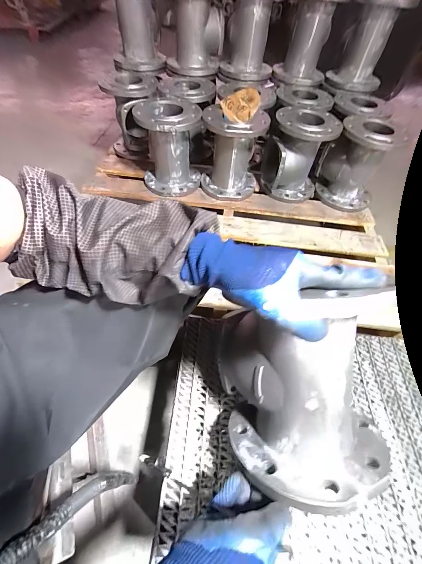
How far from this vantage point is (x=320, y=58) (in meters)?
1.014

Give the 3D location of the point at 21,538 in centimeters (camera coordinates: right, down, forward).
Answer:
(-19.0, 25.8, 24.8)

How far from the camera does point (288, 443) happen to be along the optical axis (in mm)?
311

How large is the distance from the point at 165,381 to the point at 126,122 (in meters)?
0.891

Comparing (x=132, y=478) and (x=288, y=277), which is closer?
(x=288, y=277)

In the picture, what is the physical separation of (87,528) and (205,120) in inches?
41.55

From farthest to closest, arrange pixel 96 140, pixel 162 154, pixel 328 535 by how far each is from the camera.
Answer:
pixel 96 140 > pixel 162 154 > pixel 328 535

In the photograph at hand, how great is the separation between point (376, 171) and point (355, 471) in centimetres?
90.1

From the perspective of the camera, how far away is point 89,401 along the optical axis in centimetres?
32.9

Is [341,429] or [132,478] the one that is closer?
[341,429]

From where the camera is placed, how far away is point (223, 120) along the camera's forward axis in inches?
29.51

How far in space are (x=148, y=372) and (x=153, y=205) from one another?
0.542m

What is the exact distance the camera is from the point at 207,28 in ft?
2.731

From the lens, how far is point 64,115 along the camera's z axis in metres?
1.573

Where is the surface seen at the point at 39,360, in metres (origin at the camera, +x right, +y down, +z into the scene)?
(-0.202, 0.092, 0.290)

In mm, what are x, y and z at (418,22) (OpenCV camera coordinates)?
(978, -1222, 1165)

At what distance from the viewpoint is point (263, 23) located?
851mm

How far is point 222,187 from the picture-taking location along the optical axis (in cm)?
92.8

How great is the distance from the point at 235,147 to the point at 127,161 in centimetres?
49.1

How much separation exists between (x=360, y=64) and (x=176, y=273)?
1210 millimetres

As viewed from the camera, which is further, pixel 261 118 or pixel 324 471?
pixel 261 118

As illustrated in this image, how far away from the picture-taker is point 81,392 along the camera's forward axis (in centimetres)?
32.2

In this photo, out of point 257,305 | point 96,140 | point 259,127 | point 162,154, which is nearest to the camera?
point 257,305
